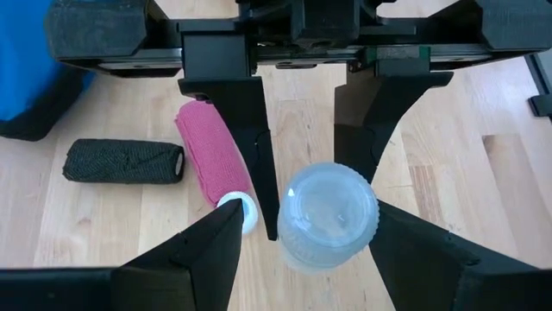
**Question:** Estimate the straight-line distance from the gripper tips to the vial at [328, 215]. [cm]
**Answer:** Approx. 2.7 cm.

